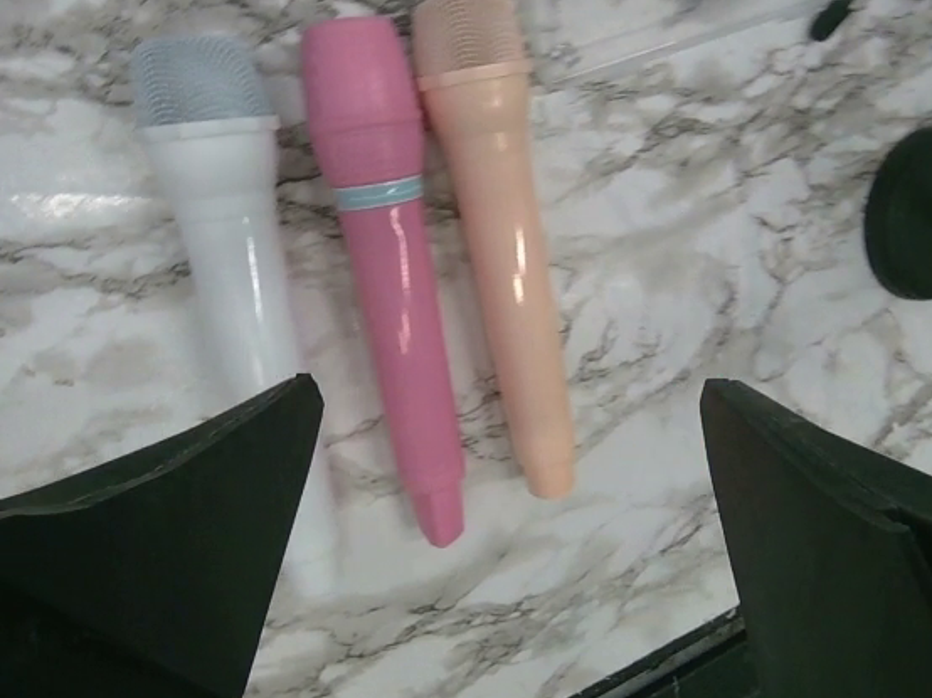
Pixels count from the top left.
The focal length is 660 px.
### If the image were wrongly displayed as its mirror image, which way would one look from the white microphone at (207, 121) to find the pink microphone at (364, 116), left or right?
left

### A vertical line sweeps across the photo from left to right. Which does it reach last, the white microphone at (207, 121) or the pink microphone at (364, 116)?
the pink microphone

